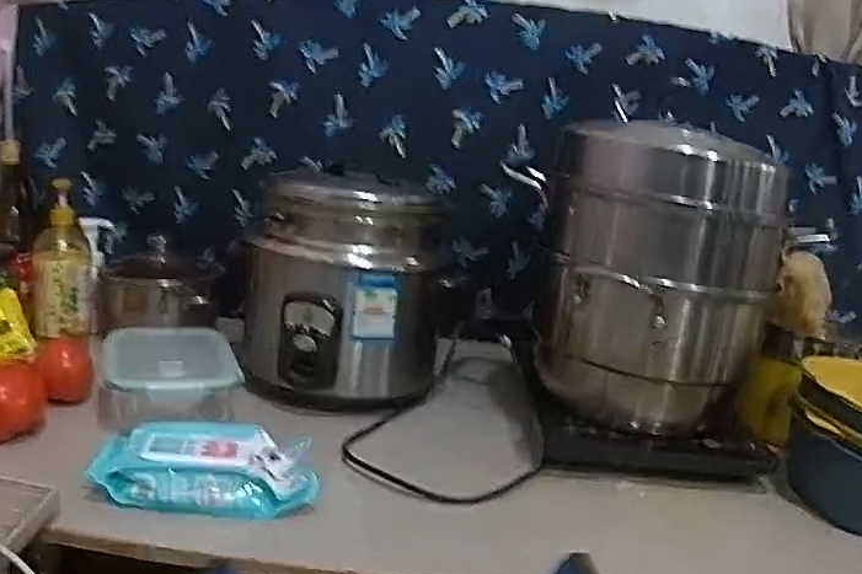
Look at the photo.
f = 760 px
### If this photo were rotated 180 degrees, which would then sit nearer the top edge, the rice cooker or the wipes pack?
The wipes pack

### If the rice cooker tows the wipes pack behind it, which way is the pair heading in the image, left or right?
Right

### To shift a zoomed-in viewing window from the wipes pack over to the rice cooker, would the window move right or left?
Right

